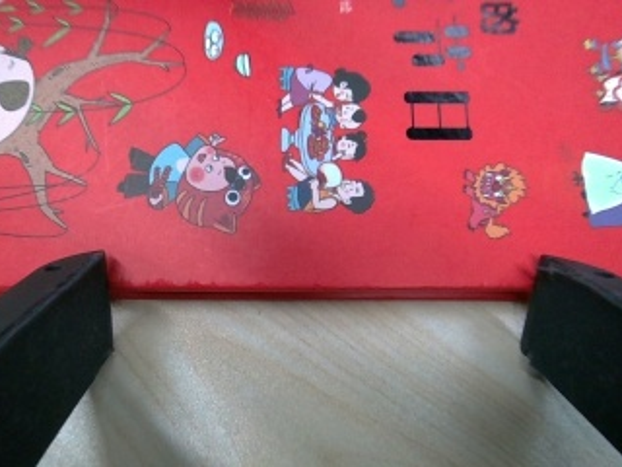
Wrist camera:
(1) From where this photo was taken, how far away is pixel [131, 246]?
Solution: About 8.1 cm.
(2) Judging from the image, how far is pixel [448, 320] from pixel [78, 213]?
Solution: About 7.8 cm.
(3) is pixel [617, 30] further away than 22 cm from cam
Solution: Nope.
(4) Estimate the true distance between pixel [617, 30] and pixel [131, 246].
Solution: About 11.5 cm.
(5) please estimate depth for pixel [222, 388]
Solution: About 8.5 cm.
